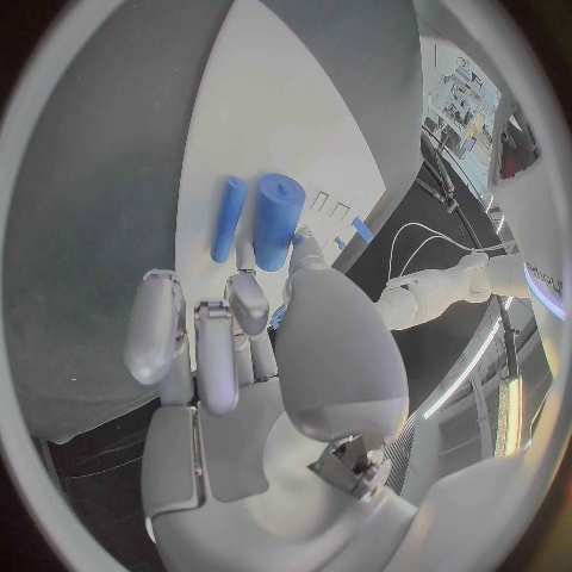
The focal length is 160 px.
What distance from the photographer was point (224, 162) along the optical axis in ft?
0.255

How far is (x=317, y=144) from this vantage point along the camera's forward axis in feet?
0.357

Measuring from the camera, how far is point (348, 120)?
0.349 feet

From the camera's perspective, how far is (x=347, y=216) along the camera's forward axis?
23.9cm

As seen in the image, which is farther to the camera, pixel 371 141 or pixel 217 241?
pixel 371 141

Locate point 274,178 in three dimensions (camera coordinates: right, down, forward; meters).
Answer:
(-0.004, -0.058, 0.099)

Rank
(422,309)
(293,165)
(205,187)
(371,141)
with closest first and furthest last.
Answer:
1. (205,187)
2. (293,165)
3. (371,141)
4. (422,309)

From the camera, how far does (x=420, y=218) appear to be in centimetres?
53.0

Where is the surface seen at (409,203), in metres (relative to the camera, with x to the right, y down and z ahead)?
(0.586, -0.299, 0.555)

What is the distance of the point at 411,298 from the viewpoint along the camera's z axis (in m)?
0.316

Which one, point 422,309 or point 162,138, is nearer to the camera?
point 162,138

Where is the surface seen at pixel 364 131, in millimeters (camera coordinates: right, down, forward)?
(90, -133, 129)

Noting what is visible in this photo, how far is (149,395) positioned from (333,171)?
430mm

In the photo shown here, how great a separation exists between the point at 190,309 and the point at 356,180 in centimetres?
24.2

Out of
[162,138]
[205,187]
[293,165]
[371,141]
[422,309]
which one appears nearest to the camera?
[162,138]

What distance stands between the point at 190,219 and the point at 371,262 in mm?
797

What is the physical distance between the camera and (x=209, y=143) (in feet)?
0.212

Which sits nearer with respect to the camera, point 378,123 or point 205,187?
point 205,187

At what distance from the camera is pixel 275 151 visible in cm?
9.3

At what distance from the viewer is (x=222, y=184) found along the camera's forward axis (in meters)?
0.086

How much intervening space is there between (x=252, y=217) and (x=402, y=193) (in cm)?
64.6

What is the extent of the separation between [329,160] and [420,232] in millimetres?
711

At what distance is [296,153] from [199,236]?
0.085 m
